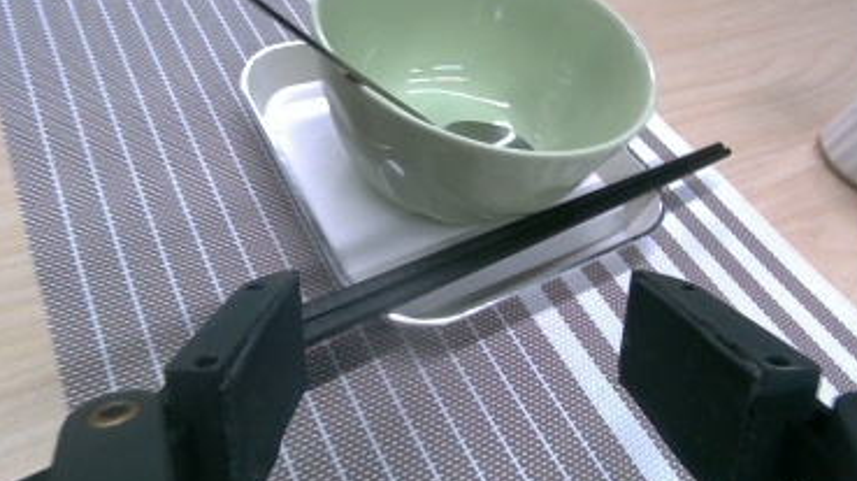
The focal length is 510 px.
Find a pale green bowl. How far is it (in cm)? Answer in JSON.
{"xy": [528, 61], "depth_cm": 22.2}
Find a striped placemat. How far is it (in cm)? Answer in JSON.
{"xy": [477, 444], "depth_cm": 16.3}
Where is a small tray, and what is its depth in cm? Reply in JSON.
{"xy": [375, 235], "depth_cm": 19.9}
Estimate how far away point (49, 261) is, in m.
0.169
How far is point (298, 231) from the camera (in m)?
0.195
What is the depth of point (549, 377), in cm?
18.1
